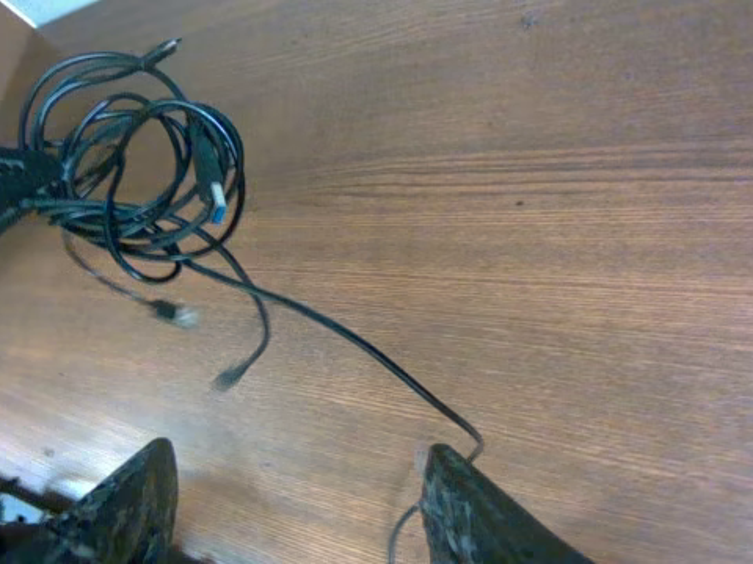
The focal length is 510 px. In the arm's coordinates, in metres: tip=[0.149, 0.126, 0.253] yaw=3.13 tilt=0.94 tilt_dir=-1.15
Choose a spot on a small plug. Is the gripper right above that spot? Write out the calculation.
Small plug: at (176, 314)
Spot straight below the gripper: (523, 487)
Gap right in the picture ≈ -0.301 m
Gap up in the picture ≈ 0.160 m
Picture right, in the arm's axes = (cos(yaw), sin(yaw)) = (cos(3.13), sin(3.13)) = (-1.000, 0.012)
Picture up, in the arm's axes = (-sin(yaw), cos(yaw)) = (-0.012, -1.000)
Move = gap right × picture right + gap up × picture up = -0.301 × (-1.000, 0.012) + 0.160 × (-0.012, -1.000) = (0.299, -0.164) m
New position = tip + move = (0.149, 0.126) + (0.299, -0.164) = (0.448, -0.038) m
Distance to move = √(0.299² + (-0.164)²) = 0.341 m
Lined up (within 0.02 m)? 0.341 ≥ 0.02, so no
